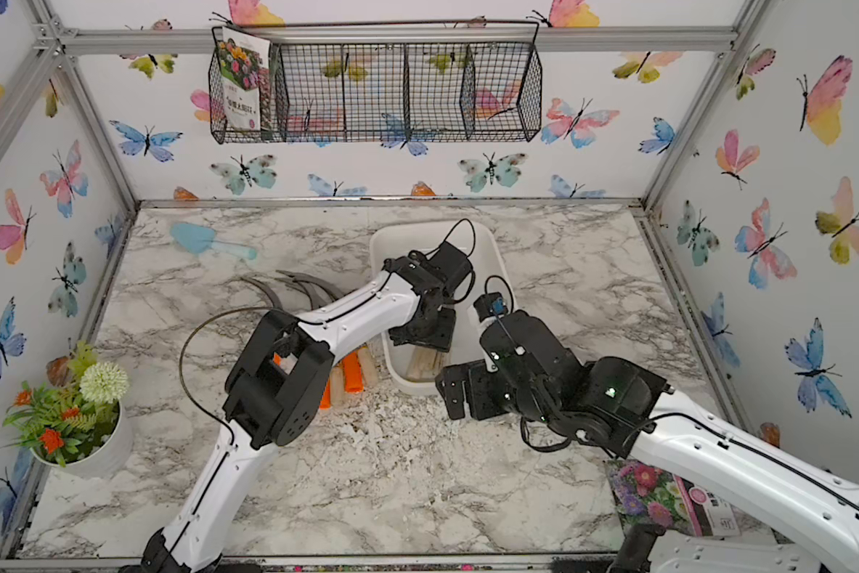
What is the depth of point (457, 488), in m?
0.849
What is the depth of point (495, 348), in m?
0.565
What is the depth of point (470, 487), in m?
0.848
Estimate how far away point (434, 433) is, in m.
0.902
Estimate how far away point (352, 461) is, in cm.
87.4
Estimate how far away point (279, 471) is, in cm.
86.4
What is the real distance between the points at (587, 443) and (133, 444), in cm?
70.3
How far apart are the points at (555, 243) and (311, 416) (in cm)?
75.3
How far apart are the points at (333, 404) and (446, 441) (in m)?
0.194
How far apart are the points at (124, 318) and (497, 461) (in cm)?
72.2
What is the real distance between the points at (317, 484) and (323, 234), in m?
0.521
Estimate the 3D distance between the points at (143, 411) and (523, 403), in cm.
64.5
